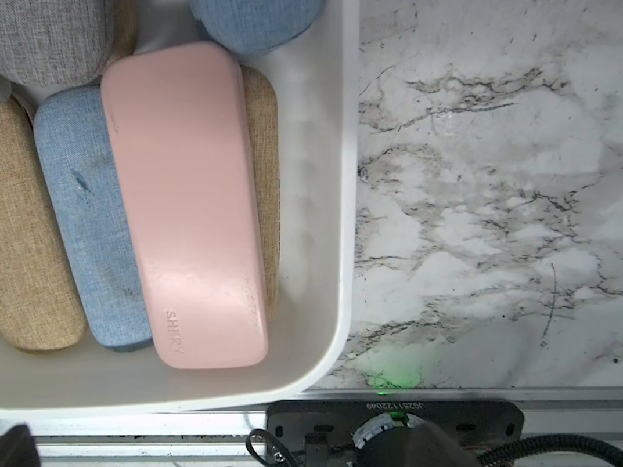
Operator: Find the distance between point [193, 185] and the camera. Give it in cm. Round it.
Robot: Along the camera's viewing axis, point [193, 185] is 19 cm out.
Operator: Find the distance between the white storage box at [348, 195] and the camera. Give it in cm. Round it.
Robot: Along the camera's viewing axis, the white storage box at [348, 195] is 21 cm out.
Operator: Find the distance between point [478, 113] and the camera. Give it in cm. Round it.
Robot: Along the camera's viewing axis, point [478, 113] is 29 cm out.
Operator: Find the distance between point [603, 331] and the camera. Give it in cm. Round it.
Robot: Along the camera's viewing axis, point [603, 331] is 35 cm out.
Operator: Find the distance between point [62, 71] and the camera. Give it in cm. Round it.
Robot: Along the camera's viewing axis, point [62, 71] is 16 cm out.
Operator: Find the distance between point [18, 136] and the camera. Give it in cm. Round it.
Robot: Along the camera's viewing axis, point [18, 136] is 20 cm out.
